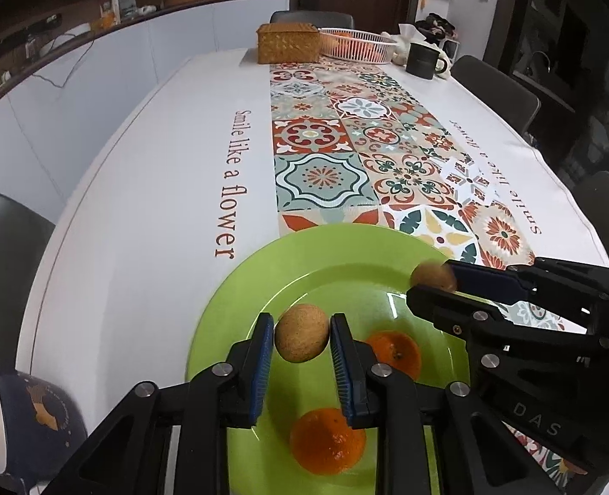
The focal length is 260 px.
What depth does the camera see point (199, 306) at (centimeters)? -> Point (199, 306) sits about 18 cm away.
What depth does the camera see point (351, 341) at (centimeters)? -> Point (351, 341) sits about 10 cm away.
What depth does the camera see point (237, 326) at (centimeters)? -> Point (237, 326) sits about 16 cm away.
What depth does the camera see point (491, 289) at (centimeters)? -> Point (491, 289) sits about 12 cm away.
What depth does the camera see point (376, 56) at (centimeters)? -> Point (376, 56) sits about 56 cm away.
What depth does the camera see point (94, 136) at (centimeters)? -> Point (94, 136) sits about 75 cm away.
